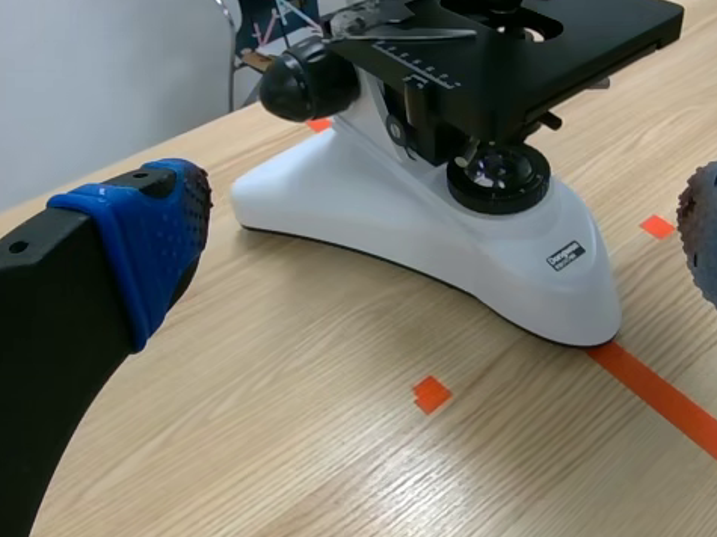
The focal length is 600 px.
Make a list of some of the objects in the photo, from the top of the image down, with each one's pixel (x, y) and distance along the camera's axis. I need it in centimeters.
- orange tape: [657, 227]; 43.6 cm
- orange tape: [430, 394]; 35.1 cm

